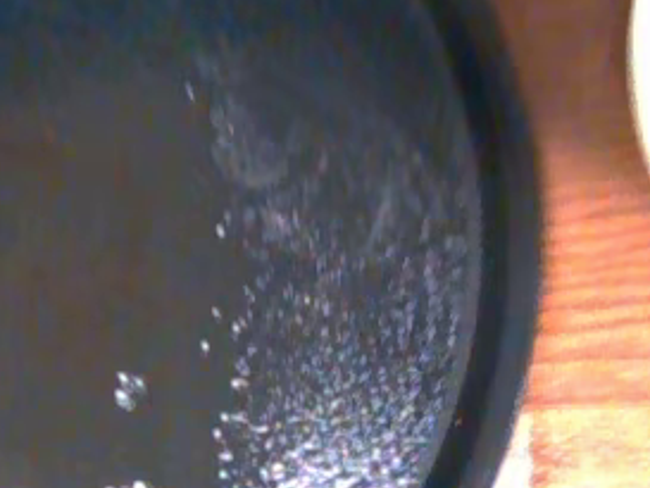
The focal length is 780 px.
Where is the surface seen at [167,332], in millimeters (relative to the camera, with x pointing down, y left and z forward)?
(28, 50, 253)

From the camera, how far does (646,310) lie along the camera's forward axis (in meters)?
0.224

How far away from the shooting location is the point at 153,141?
257mm

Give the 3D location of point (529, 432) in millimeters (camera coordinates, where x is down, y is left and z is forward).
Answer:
(55, -60, 230)

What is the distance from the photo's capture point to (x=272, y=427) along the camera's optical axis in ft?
0.801

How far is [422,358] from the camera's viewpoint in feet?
0.770

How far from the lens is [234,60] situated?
252mm

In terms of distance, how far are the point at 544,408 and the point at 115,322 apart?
5.42 inches

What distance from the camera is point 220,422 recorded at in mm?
248

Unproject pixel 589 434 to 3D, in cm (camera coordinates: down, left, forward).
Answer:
(5.5, -7.7, 22.7)

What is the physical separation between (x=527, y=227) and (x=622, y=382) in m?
0.052

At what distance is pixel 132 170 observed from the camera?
258 millimetres

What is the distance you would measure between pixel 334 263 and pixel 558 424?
81 millimetres

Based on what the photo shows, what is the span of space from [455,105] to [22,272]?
15.5 centimetres

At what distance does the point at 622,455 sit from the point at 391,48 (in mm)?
139

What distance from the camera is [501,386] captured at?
0.222 meters

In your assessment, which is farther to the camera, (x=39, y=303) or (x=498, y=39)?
(x=39, y=303)

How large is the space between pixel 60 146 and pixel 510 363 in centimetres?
16.4

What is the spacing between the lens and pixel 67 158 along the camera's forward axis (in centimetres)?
26.4
